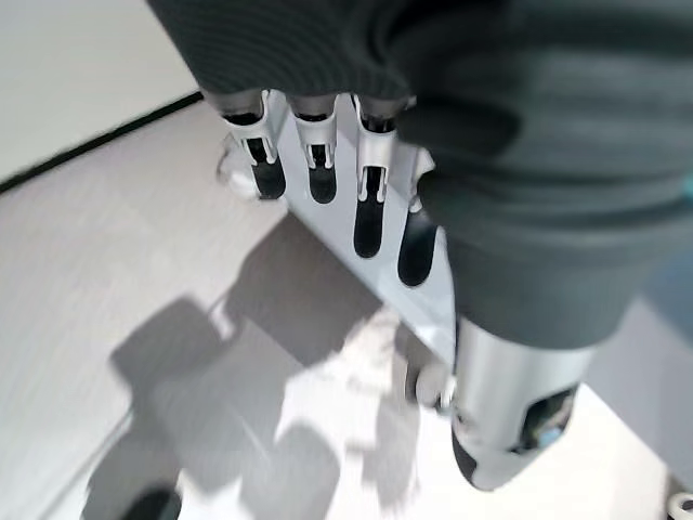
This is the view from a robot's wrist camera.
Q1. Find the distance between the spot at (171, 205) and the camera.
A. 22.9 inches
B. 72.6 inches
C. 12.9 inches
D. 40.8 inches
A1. A

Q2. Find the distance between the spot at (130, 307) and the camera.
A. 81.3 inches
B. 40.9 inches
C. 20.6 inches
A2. C

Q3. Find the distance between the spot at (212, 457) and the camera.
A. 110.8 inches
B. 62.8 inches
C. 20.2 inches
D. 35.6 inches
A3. C

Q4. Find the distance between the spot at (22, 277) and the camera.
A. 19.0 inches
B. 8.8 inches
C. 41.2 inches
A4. A

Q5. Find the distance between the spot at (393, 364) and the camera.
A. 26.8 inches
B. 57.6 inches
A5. A

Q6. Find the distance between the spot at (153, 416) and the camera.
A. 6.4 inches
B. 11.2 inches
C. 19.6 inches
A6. C

